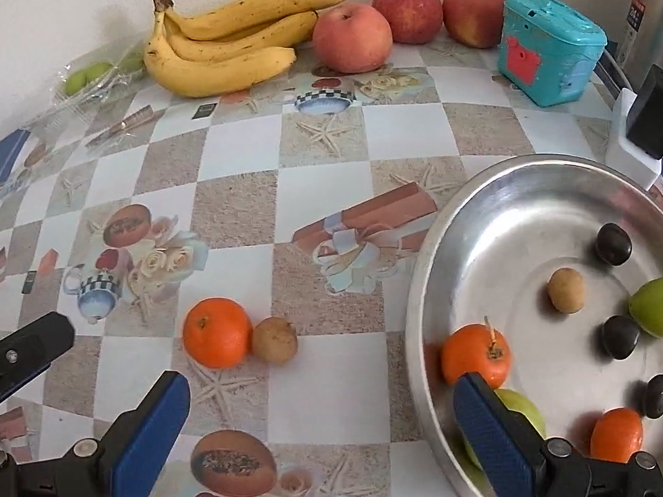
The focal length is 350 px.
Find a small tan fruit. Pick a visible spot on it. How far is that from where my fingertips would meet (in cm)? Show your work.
Where the fingertips would meet: pixel (321, 375), depth ≈ 12.9 cm
Small tan fruit: pixel (274, 344), depth ≈ 17.5 cm
Forward = object depth − fingertip depth = 17.5 − 12.9 = 4.6 cm
Right of the fingertips ≈ -2.4 cm
Down from the fingertips ≈ -0.4 cm
Total distance = √(forward² + right² + down²) = √(4.6² + (-2.4)² + (-0.4)²) = 5.2 cm
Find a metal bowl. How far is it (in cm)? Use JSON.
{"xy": [531, 215], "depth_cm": 19.4}
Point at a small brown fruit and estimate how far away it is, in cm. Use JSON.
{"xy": [565, 284], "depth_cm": 16.1}
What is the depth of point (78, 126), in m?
0.35
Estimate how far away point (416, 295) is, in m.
0.16
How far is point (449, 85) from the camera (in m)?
0.26
